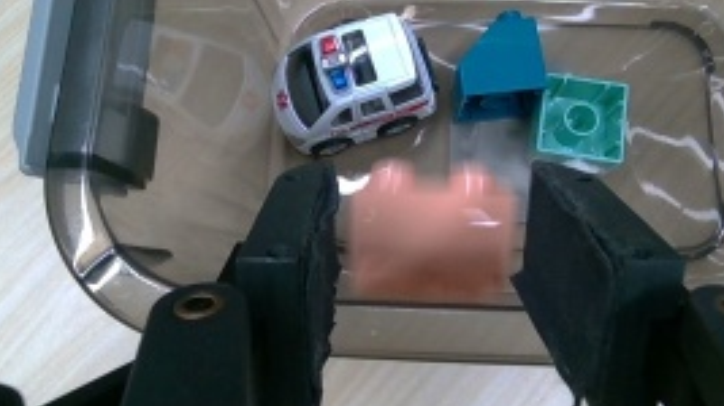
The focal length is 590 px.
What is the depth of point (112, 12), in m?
0.13
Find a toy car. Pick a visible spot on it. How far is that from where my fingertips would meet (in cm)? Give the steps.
Where the fingertips would meet: at (431, 220), depth ≈ 11.4 cm
Toy car: at (351, 87), depth ≈ 21.2 cm
Ahead = object depth - fingertip depth = 21.2 - 11.4 = 9.8 cm
Right of the fingertips ≈ -2.1 cm
Down from the fingertips ≈ -4.1 cm
Total distance = √(ahead² + right² + down²) = √(9.8² + (-2.1)² + (-4.1)²) = 10.8 cm
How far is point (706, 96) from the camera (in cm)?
25.1
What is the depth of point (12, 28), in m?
0.27
